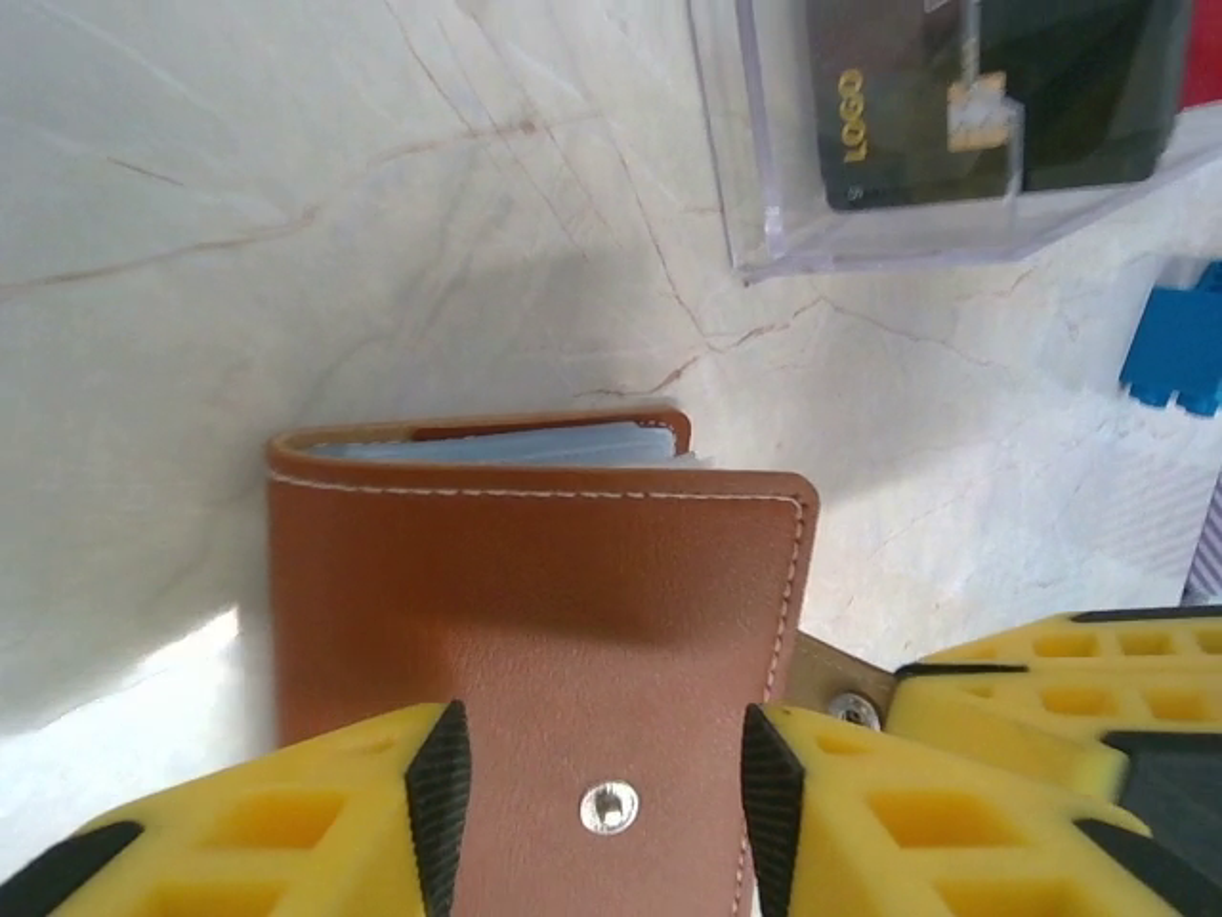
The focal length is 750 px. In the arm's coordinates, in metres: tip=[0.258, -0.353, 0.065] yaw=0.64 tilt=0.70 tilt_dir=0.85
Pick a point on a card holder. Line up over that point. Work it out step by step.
Card holder: pixel (537, 631)
Where the gripper would land: (540, 692)
Gap right in the picture: about 0.002 m
Gap up in the picture: about 0.009 m
Picture right, in the arm's axes = (cos(yaw), sin(yaw)) = (cos(0.64), sin(0.64)) = (0.802, 0.597)
Picture up, in the arm's axes = (-sin(yaw), cos(yaw)) = (-0.597, 0.802)
Move = gap right * picture right + gap up * picture up = 0.002 * (0.802, 0.597) + 0.009 * (-0.597, 0.802) = (-0.004, 0.008) m
Target = tip + move = (0.258, -0.353) + (-0.004, 0.008) = (0.254, -0.345) m
Length of the move = sqrt((-0.004)^2 + 0.008^2) = 0.009 m
Lined up before the move (within 0.02 m)? 0.009 < 0.02, so yes
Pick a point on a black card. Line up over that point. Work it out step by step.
Black card: pixel (993, 88)
Where the gripper would land: (540, 692)
Gap right in the picture: about 0.089 m
Gap up in the picture: about 0.082 m
Picture right, in the arm's axes = (cos(yaw), sin(yaw)) = (cos(0.64), sin(0.64)) = (0.802, 0.597)
Picture up, in the arm's axes = (-sin(yaw), cos(yaw)) = (-0.597, 0.802)
Move = gap right * picture right + gap up * picture up = 0.089 * (0.802, 0.597) + 0.082 * (-0.597, 0.802) = (0.022, 0.119) m
Target = tip + move = (0.258, -0.353) + (0.022, 0.119) = (0.280, -0.234) m
Length of the move = sqrt(0.022^2 + 0.119^2) = 0.121 m
Lined up before the move (within 0.02 m)? 0.121 >= 0.02, so no
